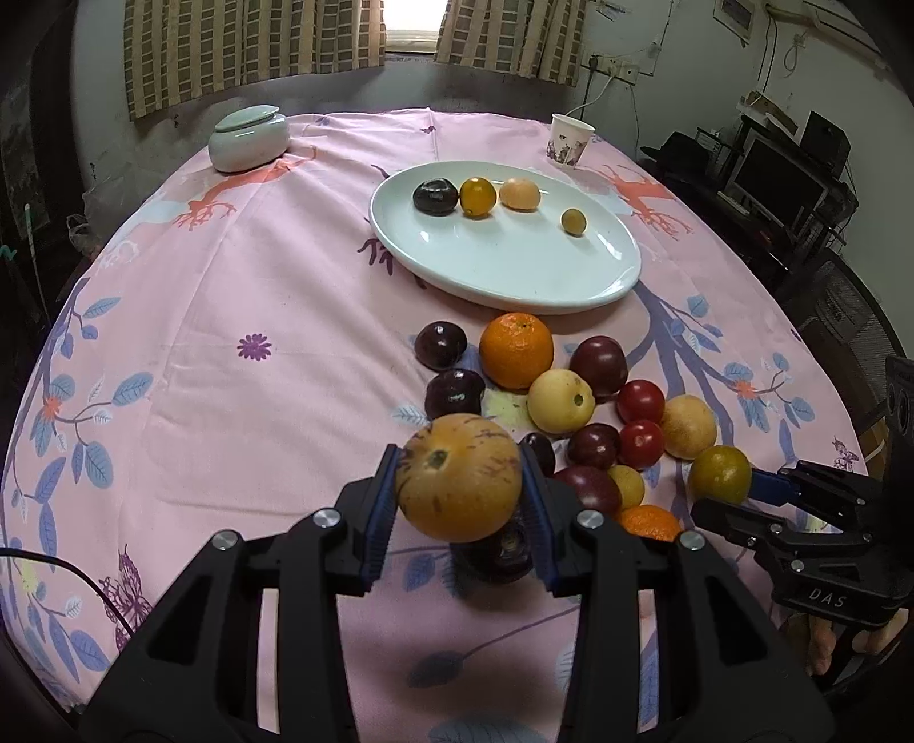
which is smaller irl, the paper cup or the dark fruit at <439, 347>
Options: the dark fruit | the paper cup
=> the dark fruit
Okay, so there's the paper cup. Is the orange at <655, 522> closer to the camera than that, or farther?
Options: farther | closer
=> closer
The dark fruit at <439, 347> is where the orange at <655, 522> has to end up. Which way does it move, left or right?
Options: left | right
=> left
